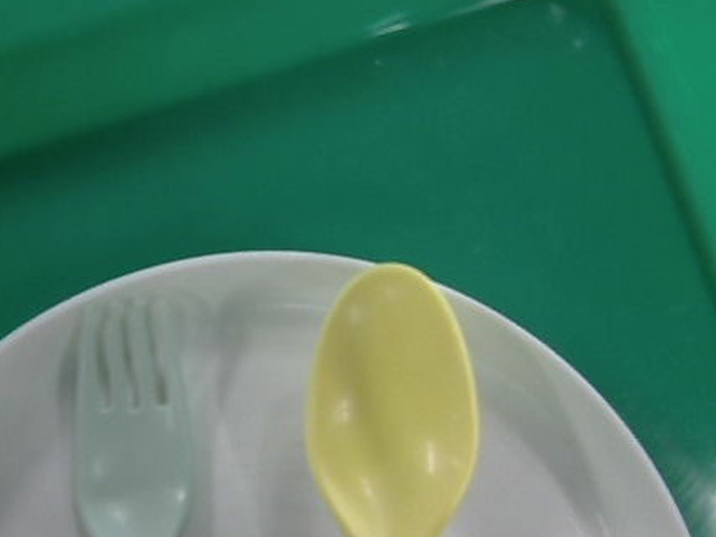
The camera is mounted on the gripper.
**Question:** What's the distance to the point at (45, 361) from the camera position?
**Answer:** Looks like 17 centimeters.

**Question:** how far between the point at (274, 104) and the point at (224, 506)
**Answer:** About 9 centimeters apart.

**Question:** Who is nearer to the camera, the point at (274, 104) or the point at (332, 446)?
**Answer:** The point at (332, 446).

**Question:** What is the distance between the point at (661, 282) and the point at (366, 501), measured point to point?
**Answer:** Around 9 centimeters.

